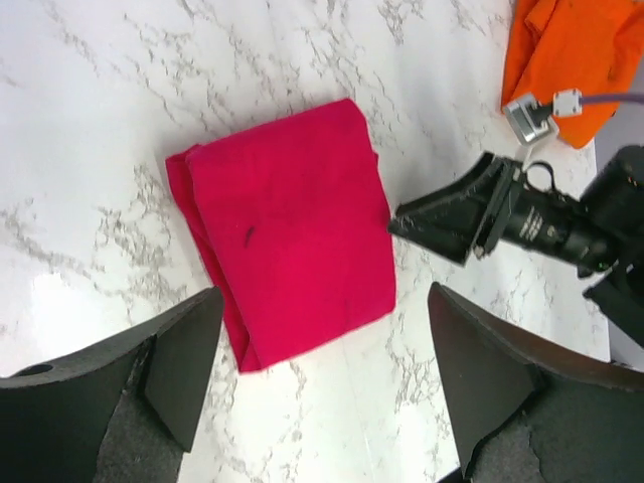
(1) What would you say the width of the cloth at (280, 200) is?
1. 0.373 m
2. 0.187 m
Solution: 2
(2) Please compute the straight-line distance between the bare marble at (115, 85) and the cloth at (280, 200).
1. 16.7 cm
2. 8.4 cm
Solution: 1
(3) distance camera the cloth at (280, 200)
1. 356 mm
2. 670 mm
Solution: 1
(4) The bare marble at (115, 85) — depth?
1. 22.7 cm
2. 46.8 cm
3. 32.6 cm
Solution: 3
